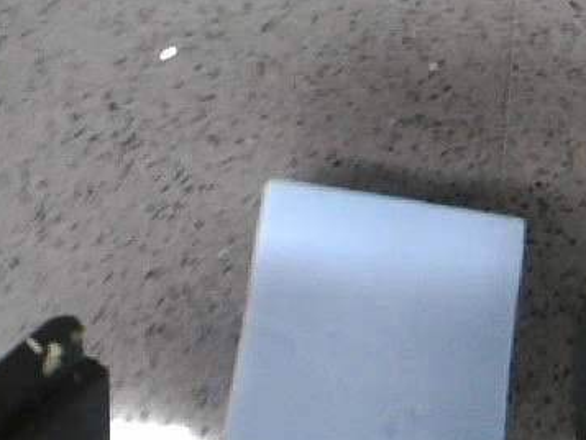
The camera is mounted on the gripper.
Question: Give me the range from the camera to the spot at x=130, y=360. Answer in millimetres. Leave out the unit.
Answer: 235

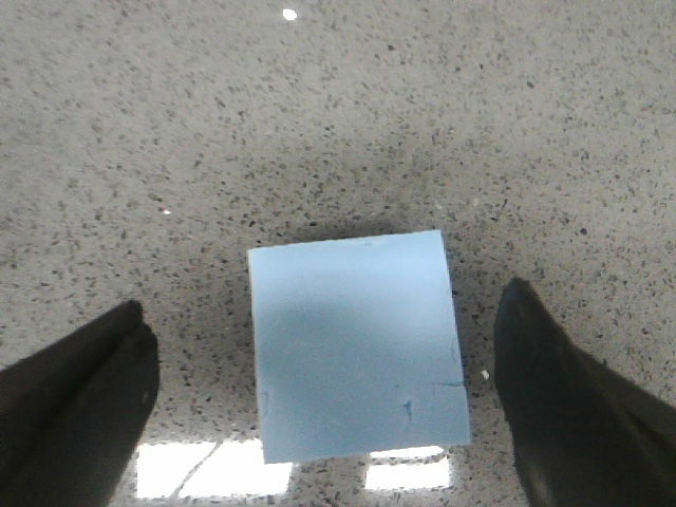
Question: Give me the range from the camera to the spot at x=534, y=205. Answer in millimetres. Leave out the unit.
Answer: 218

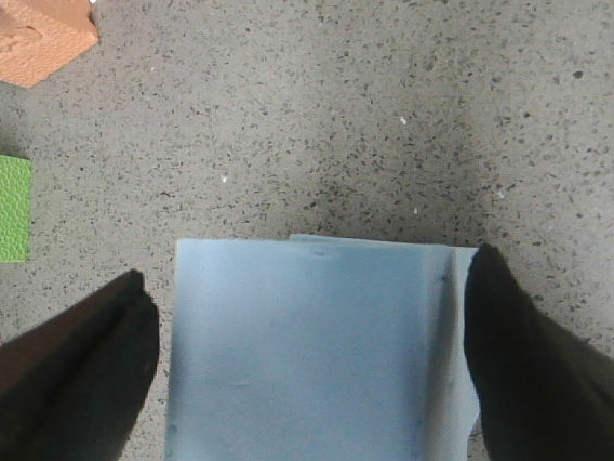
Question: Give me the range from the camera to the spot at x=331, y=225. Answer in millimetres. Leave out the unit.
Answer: 235

